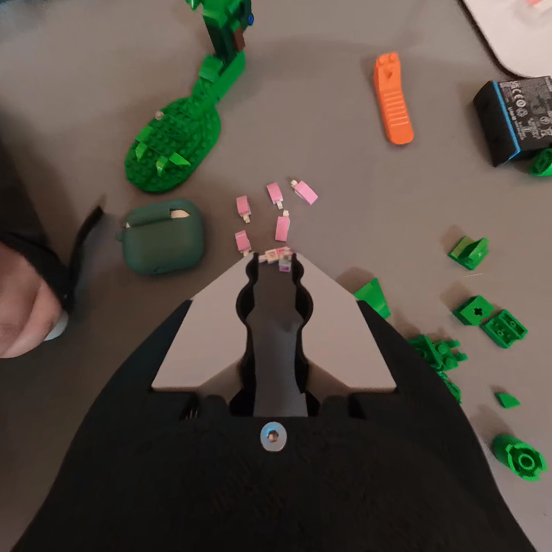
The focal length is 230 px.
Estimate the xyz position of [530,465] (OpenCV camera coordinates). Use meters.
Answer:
(0.126, 0.094, 0.115)

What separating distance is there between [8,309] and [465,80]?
33.1cm

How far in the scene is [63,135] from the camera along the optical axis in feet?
0.73

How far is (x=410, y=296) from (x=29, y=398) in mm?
283

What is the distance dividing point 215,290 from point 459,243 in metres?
0.15

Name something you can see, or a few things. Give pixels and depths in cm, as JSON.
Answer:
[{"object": "grey table", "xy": [328, 149], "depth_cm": 17.8}]

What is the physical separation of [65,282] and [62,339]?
0.05 metres

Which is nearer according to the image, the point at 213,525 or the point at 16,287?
the point at 213,525

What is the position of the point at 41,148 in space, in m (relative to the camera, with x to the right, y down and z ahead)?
(-0.225, -0.123, 0.222)

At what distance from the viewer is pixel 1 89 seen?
0.25 metres

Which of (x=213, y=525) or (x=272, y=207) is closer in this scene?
(x=213, y=525)

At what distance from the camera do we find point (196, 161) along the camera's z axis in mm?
189

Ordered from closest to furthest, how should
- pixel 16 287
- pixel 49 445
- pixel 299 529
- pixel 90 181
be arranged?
pixel 299 529, pixel 16 287, pixel 49 445, pixel 90 181

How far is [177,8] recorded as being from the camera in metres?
0.23

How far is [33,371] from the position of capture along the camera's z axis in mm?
177

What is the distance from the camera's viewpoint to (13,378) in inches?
7.04

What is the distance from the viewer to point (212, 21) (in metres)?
0.17

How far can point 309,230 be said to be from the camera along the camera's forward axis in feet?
0.55
